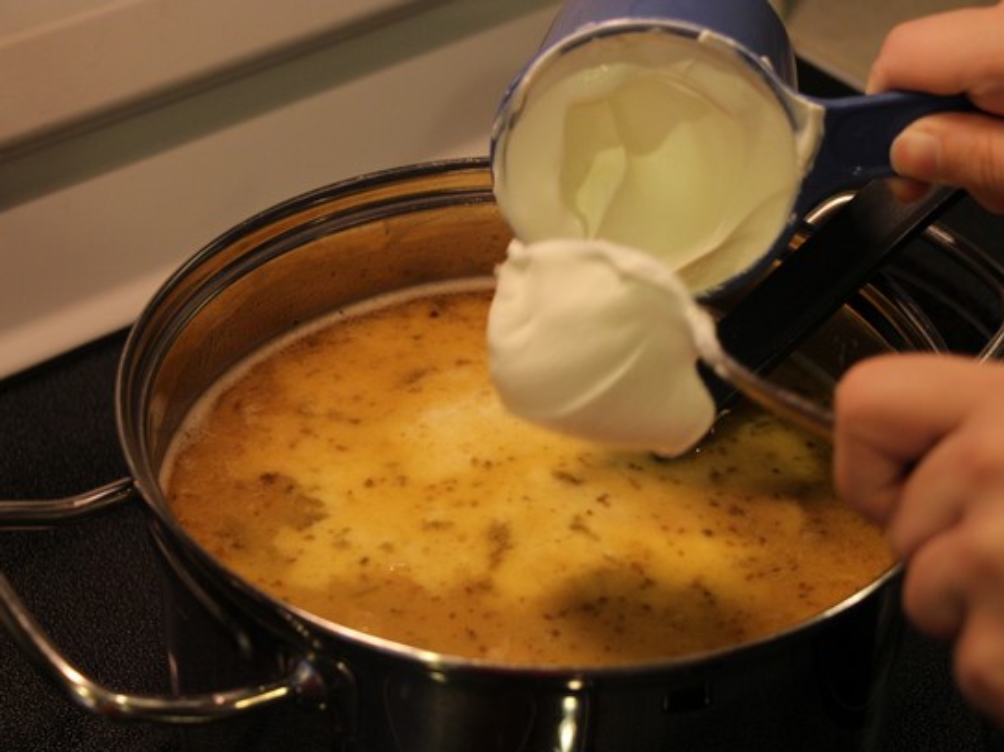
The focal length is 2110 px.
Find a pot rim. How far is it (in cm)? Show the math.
Location: (323, 625)
Opposite edges: (138, 321), (723, 662)
Apparent size = √((723 − 138)² + (662 − 321)²) = 677 px
Actual size ≈ 19.0 cm
Distance from the camera = focal length × actual size / apparent size = 2110 × 19.0 / 677 = 59.2 cm
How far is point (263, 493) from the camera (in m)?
0.709
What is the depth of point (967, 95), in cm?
64.1
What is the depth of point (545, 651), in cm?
64.8
